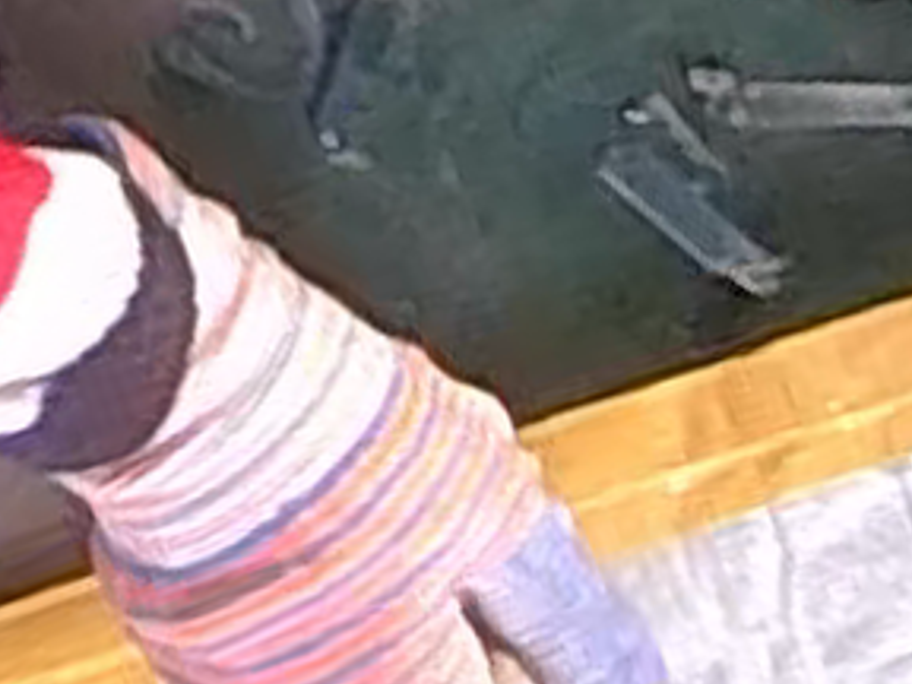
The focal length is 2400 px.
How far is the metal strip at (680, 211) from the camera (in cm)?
51.2
